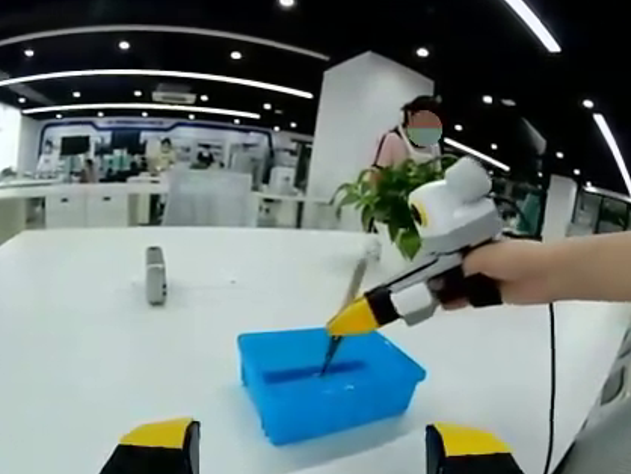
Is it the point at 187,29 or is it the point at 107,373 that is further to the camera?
the point at 187,29

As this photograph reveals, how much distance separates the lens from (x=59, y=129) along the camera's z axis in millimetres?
3772

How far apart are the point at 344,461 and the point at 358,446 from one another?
25 millimetres

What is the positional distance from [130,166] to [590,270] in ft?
17.245

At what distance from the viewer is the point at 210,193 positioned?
5.454 feet

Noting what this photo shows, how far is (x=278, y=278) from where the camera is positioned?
676 millimetres

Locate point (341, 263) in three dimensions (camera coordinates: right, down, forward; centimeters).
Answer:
(7.2, 7.2, 86.4)

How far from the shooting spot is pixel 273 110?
186.16 inches

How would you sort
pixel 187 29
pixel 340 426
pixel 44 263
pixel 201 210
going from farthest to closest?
pixel 187 29, pixel 201 210, pixel 44 263, pixel 340 426

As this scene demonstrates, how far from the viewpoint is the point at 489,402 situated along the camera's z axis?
31.4cm

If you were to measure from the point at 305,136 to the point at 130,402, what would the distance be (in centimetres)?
497.5

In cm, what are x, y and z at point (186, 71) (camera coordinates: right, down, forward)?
(-187.8, -248.7, 398.3)

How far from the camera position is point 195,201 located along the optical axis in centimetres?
161.9

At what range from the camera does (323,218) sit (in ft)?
11.137

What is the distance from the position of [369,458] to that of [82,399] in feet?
0.936

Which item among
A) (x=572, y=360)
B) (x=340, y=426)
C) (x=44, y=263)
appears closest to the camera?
(x=340, y=426)

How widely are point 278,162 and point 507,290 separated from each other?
15.771 feet

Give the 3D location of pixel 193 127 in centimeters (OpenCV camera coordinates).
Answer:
(-188.1, -174.7, 453.3)

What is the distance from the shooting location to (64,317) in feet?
1.164

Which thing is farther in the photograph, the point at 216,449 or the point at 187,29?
the point at 187,29

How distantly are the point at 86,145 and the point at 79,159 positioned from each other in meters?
0.240

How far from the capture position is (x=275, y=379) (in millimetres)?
325

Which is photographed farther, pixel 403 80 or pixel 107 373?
pixel 403 80
